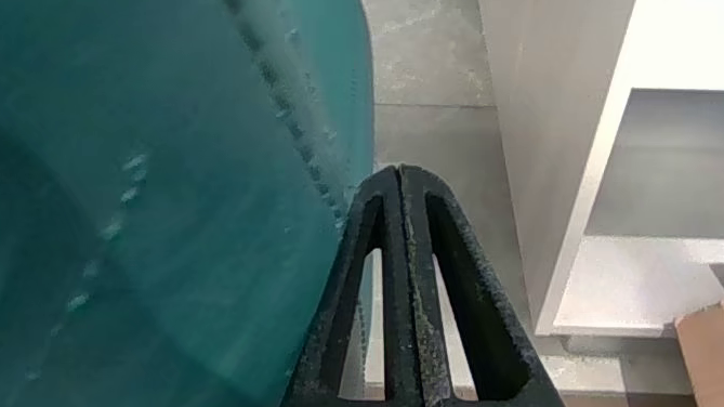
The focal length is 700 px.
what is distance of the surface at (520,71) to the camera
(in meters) about 1.041 m
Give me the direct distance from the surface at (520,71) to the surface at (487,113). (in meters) about 0.293 m
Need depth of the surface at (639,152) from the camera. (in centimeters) about 107.9 cm
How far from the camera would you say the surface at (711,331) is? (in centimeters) about 77.2 cm
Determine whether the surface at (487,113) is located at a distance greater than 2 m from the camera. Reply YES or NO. NO
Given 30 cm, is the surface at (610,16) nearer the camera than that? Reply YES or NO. NO
